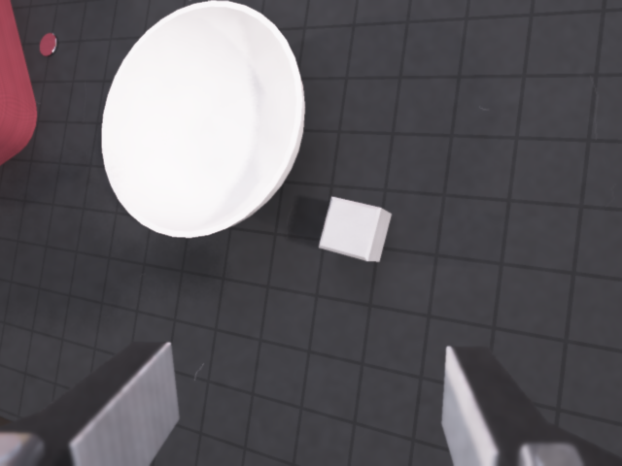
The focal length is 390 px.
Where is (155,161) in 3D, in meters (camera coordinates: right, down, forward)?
(-0.097, -0.045, 0.257)

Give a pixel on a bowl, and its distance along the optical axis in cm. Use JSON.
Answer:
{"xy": [203, 119], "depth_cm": 26.0}

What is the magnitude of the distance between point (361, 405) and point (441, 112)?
0.537ft

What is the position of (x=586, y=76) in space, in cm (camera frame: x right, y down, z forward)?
(13.3, -7.6, 17.5)

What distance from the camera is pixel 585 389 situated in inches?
6.53

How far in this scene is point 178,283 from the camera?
0.865 ft

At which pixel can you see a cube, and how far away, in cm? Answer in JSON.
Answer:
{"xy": [355, 229], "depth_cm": 18.9}

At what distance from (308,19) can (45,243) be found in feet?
0.83

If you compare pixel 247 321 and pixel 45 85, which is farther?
pixel 45 85

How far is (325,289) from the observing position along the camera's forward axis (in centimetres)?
22.2

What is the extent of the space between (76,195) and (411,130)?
25.0 cm

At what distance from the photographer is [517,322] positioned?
0.18m

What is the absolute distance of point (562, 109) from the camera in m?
0.18

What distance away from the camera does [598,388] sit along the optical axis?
0.16 m

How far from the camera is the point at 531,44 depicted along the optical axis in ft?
0.61

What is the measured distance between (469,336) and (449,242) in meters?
0.05

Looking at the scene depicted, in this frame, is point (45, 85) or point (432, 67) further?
point (45, 85)

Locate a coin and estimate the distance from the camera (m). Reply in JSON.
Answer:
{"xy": [49, 45], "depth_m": 0.330}

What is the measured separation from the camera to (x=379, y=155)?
0.703ft
